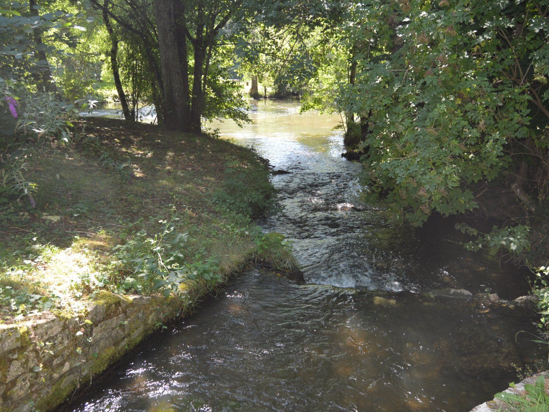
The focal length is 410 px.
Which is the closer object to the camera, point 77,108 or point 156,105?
point 77,108

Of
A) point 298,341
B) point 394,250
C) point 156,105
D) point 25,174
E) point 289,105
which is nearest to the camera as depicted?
point 298,341

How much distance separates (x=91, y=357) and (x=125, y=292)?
738 millimetres

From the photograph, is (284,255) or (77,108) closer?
(77,108)

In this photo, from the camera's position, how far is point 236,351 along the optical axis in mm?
4437

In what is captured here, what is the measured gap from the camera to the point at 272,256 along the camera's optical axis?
662 centimetres

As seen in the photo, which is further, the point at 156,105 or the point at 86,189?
the point at 156,105

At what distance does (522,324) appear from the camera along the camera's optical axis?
4883mm

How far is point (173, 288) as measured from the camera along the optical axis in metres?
4.84

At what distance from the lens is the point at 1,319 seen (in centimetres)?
339

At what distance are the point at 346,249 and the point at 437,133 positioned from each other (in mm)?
3080

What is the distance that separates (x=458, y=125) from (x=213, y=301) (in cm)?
384

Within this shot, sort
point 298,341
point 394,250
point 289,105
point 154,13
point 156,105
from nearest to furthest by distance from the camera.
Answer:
point 298,341
point 394,250
point 154,13
point 156,105
point 289,105

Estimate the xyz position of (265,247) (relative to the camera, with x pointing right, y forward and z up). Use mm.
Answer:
(-140, 6686, -674)

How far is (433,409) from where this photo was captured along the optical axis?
3.63 m

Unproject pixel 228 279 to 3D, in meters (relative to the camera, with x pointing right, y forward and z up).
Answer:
(-0.66, 5.91, -1.06)

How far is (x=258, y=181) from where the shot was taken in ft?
31.8

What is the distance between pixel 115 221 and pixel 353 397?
13.7 ft

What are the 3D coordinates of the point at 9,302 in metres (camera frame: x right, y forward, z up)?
(-2.30, 3.63, -0.84)

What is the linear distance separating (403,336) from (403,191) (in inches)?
104

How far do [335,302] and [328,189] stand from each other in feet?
19.5

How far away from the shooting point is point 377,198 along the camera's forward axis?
917cm

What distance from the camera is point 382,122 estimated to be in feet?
18.4
